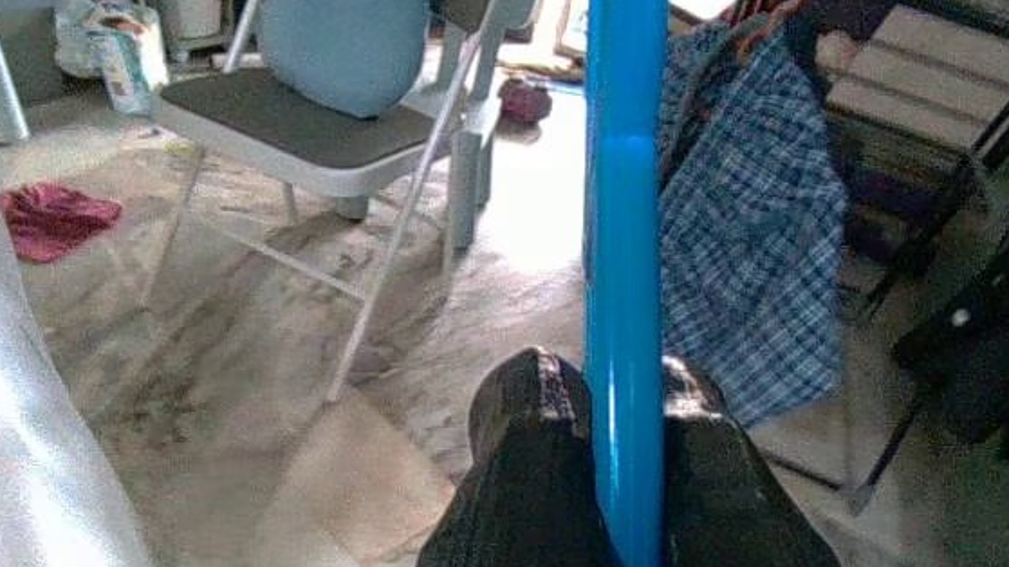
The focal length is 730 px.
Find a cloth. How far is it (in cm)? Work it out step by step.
Location: (751, 199)
Endpoints: (746, 66), (761, 419)
Size in pixels = √((761 - 746)² + (419 - 66)²) = 353 px
Physical size ≈ 34.8 cm
Depth = focal length × physical size / size in pixels = 730 × 34.8 / 353 = 72.0 cm
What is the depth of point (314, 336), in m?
1.279
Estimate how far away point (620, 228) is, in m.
0.077
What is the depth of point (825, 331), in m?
0.689
